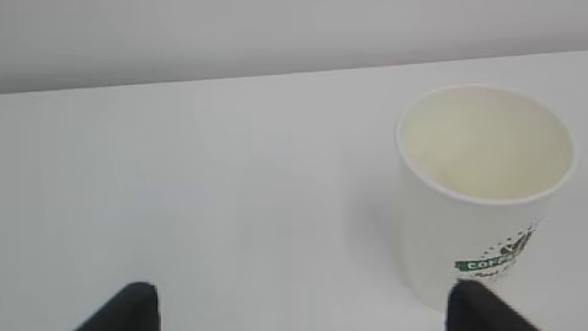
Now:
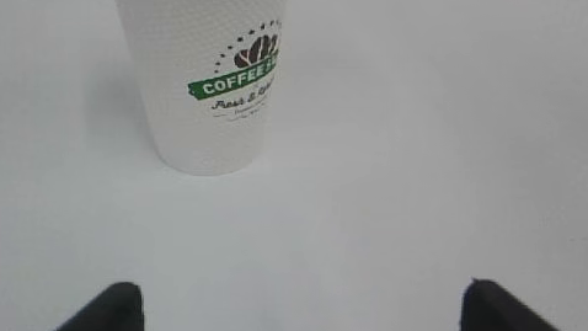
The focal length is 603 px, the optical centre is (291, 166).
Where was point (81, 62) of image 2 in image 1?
[340, 177]
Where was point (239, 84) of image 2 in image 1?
[498, 263]
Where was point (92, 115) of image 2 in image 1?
[352, 235]
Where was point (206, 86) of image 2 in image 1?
[470, 264]
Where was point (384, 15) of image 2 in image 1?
out of view
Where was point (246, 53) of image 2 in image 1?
[511, 245]
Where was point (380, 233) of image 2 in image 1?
out of view
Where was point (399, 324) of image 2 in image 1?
out of view
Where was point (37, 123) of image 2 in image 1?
[310, 240]
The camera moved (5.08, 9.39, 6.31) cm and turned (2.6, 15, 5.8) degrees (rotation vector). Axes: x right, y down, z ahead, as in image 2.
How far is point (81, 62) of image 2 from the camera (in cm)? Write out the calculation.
Same point in image 1: (340, 177)
Lens distortion: small
Without the rotation = (340, 177) rotated by (-2.6, -15, -5.8) degrees = (183, 208)
Shift in y = 208 - 62 = 146 px
Pixels from centre = 208 - 166 = 42 px
Depth = (focal length * move down - pixels from centre * move ahead) / shift = (603 * 9.39 - 42 * 6.31) / 146 = (5662.17 - 265.02) / 146 = 5397.15 / 146 = 37.0 cm
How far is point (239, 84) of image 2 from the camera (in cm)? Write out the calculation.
Same point in image 1: (498, 263)
Lens distortion: small
Without the rotation = (498, 263) rotated by (-2.6, -15, -5.8) degrees = (343, 273)
Shift in y = 273 - 84 = 189 px
Pixels from centre = 273 - 166 = 107 px
Depth = (focal length * move down - pixels from centre * move ahead) / shift = (603 * 9.39 - 107 * 6.31) / 189 = (5662.17 - 675.17) / 189 = 4987 / 189 = 26.4 cm
